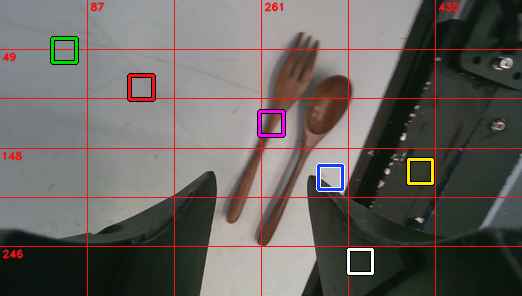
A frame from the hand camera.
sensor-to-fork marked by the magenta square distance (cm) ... 21.2
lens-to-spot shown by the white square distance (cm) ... 6.8
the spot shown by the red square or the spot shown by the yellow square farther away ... spot shown by the yellow square
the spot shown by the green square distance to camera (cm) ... 18.8
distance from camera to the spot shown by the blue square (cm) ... 23.7
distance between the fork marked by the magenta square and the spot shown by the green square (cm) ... 16.0
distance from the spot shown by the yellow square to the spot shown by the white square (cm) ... 21.0
